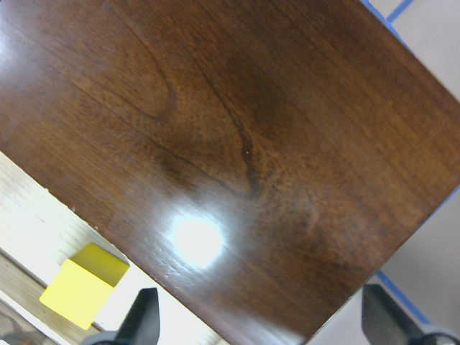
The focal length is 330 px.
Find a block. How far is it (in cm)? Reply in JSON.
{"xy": [87, 278], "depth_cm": 29.5}
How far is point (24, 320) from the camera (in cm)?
32.4
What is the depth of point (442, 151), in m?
0.259
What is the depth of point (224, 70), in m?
0.245
